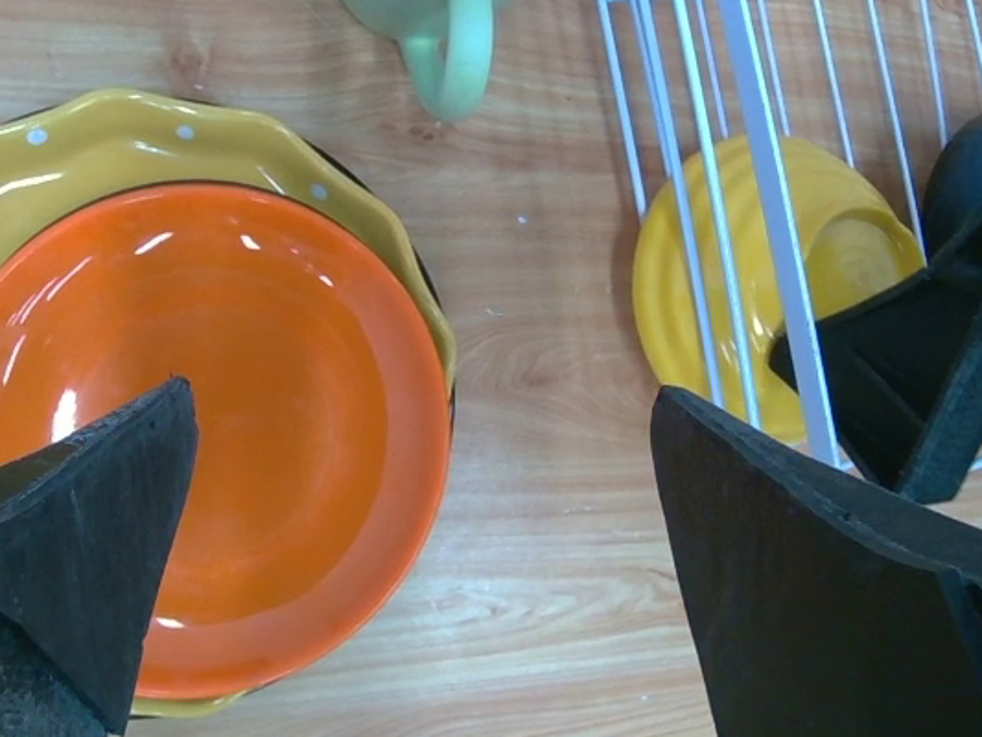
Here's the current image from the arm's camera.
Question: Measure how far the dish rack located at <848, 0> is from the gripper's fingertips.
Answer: 346 mm

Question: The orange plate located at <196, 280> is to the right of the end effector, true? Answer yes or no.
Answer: no

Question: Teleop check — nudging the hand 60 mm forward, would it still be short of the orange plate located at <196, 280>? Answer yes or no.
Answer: yes

